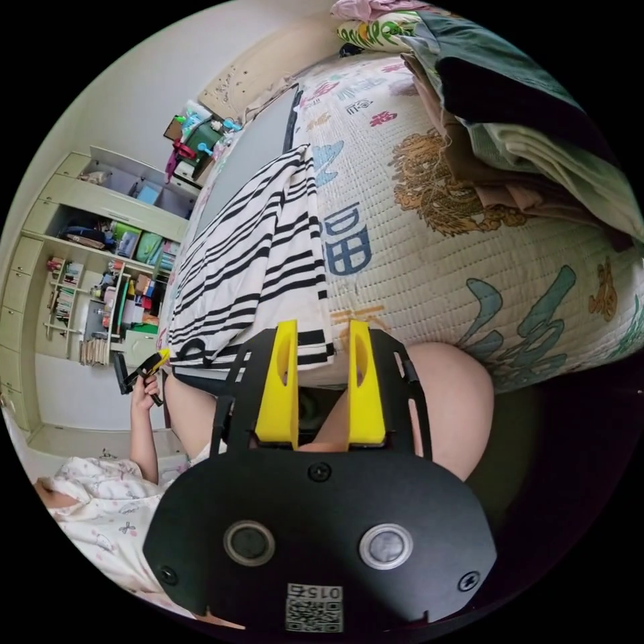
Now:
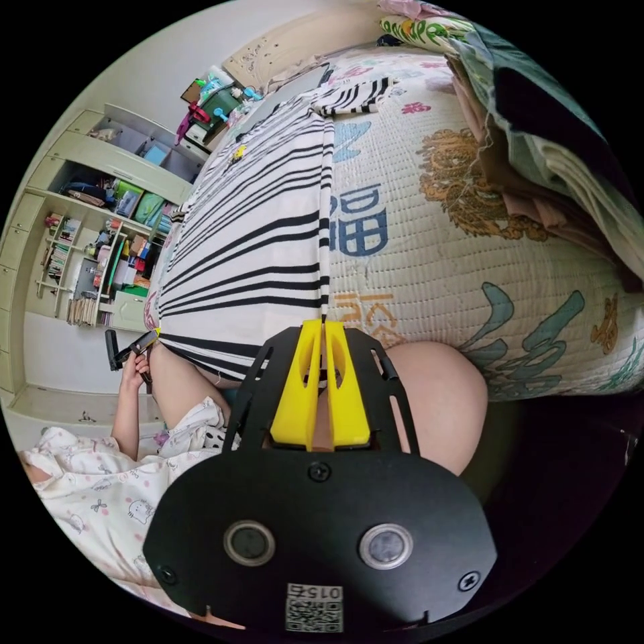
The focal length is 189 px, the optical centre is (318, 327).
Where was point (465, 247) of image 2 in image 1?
[445, 248]
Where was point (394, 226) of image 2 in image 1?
[375, 241]
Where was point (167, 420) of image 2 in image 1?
[188, 451]
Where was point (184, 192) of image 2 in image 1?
[181, 229]
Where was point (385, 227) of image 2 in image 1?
[368, 243]
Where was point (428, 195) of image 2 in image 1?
[403, 205]
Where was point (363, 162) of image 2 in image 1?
[341, 183]
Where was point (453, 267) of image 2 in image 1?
[436, 270]
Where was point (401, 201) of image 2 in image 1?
[379, 216]
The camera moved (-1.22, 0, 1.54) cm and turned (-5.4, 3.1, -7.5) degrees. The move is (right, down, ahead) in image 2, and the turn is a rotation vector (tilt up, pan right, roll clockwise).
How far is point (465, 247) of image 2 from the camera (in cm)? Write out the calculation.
Match in image 1: (445, 248)
Lens distortion: too large to triangulate
Depth by eye ≈ 13.8 cm
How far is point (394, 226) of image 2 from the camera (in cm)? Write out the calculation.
Match in image 1: (375, 241)
Lens distortion: too large to triangulate
Depth by eye ≈ 17.7 cm
